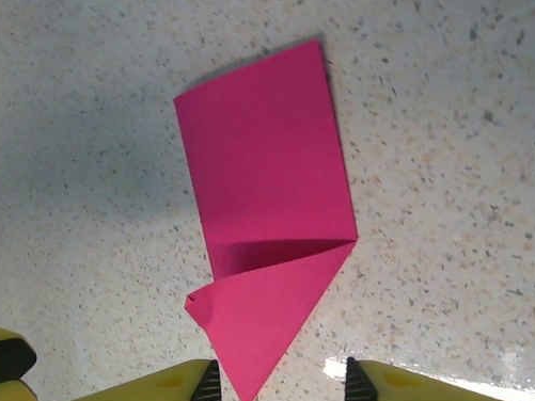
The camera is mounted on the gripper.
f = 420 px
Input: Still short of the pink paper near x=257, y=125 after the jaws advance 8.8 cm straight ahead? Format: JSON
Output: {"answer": true}
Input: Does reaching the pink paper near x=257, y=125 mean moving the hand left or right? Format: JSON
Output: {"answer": "left"}
